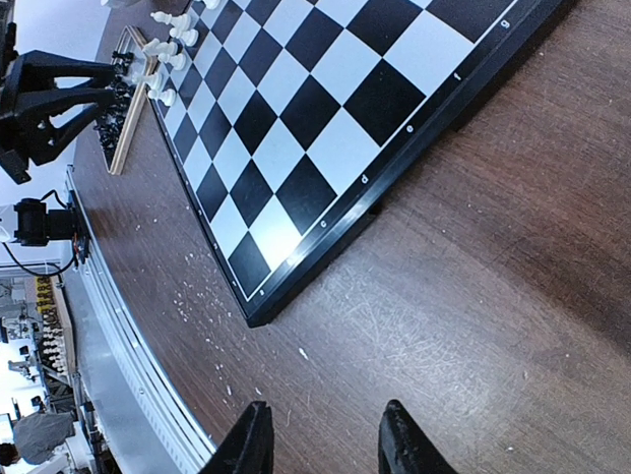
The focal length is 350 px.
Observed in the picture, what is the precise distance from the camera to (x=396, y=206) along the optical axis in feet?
0.54

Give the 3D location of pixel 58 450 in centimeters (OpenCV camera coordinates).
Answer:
(-80.5, 66.9, 72.6)

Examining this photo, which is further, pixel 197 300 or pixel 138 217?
pixel 138 217

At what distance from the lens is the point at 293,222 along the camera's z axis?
0.610ft

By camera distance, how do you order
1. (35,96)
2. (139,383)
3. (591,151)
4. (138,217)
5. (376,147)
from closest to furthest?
(591,151), (376,147), (35,96), (138,217), (139,383)

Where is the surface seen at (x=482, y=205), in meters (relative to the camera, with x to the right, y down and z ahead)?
(0.073, -0.013, 0.138)

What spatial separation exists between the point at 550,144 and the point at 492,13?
61 mm

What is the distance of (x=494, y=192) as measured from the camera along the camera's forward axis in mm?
134

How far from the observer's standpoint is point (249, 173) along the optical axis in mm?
208

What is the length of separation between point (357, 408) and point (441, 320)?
0.254 ft

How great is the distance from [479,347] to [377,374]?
0.06m

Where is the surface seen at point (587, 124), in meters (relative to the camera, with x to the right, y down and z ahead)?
(0.111, -0.045, 0.105)

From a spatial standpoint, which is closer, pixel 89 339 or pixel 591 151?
pixel 591 151

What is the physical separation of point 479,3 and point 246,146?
15.5 centimetres

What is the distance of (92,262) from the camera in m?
0.53

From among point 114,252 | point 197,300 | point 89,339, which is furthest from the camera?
point 89,339

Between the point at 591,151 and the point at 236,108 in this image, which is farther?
the point at 236,108

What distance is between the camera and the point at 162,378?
358 mm

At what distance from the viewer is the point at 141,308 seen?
37.8cm

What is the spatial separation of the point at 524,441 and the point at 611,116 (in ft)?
0.49

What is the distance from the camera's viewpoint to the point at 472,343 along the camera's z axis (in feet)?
0.47

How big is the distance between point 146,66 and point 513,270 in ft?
1.31

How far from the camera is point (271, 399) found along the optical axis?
233mm
